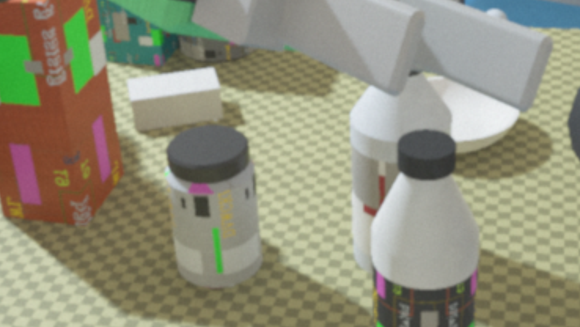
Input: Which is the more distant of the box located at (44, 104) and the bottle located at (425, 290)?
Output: the box
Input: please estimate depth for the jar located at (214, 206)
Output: 68.2 centimetres
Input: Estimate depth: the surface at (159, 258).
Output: 75.9 centimetres
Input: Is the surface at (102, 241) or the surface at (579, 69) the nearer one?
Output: the surface at (102, 241)
